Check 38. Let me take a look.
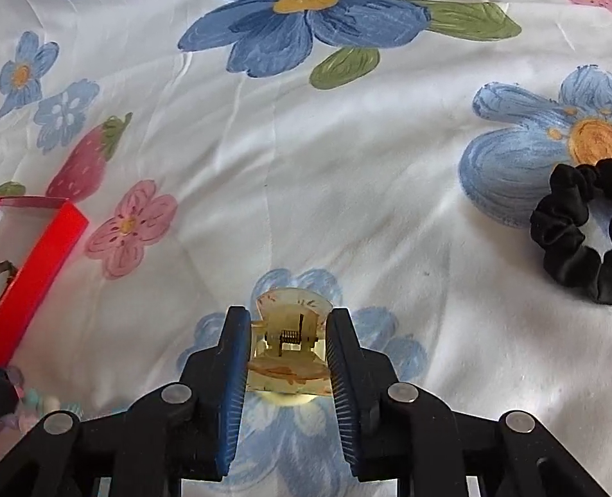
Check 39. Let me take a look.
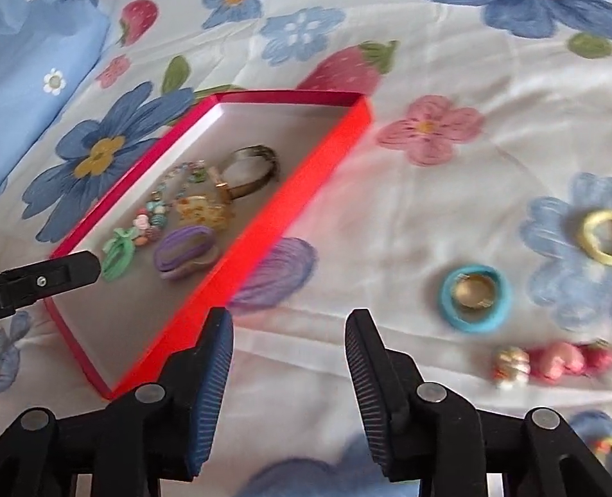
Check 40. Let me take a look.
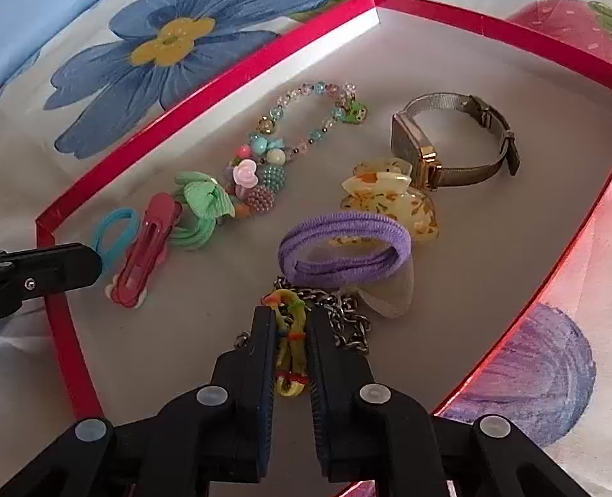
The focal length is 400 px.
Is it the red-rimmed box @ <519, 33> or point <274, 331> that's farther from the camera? red-rimmed box @ <519, 33>
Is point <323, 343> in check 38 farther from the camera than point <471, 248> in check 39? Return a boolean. False
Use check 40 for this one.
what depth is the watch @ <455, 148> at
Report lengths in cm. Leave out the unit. 17
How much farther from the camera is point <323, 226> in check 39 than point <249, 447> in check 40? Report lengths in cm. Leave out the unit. 20
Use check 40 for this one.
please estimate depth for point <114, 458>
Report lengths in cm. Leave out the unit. 6
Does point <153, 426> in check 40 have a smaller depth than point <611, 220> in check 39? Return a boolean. True
